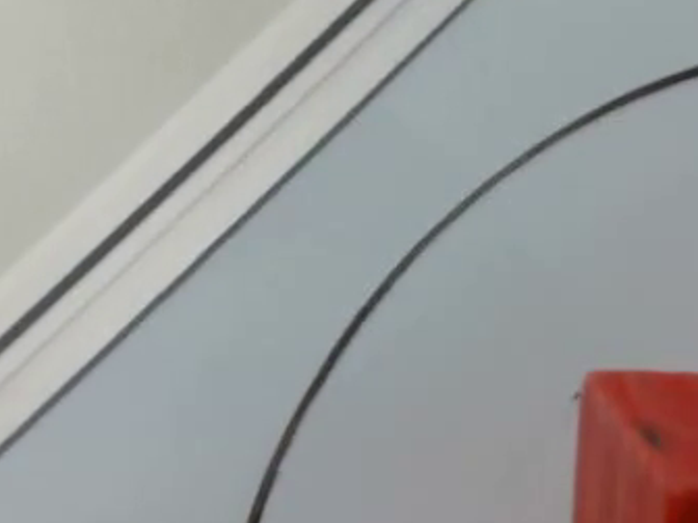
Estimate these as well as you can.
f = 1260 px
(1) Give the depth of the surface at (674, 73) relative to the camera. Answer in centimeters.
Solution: 17.9 centimeters
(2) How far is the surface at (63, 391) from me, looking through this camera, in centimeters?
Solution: 17.2 centimeters
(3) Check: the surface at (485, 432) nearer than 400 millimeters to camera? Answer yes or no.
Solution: yes
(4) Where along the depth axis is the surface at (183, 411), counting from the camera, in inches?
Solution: 6.7 inches
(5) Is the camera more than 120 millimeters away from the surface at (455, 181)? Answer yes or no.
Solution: yes
